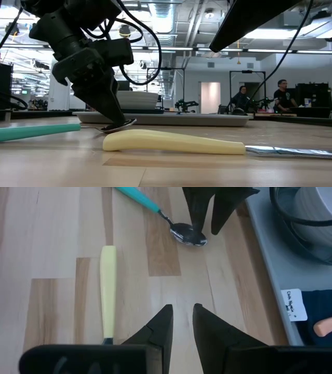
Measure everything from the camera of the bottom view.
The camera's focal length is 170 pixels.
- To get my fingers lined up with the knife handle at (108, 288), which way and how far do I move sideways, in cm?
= left: 7.9
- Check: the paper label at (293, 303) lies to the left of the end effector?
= no
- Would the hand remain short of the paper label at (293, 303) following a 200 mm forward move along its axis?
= no
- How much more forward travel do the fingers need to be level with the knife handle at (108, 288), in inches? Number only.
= 3.3
